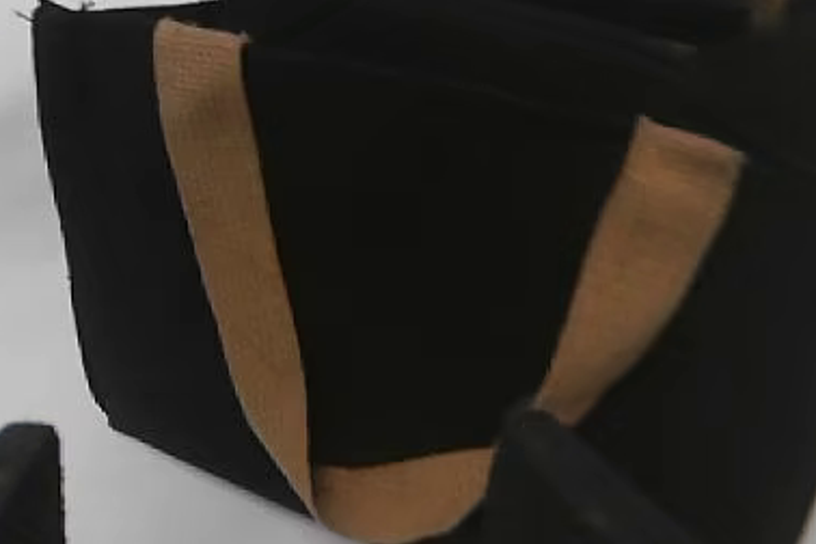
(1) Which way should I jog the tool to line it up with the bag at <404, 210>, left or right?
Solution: right
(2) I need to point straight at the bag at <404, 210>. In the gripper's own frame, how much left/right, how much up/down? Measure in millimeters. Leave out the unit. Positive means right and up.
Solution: 36, -22
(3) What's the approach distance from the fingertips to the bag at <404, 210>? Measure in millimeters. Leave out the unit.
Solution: 156
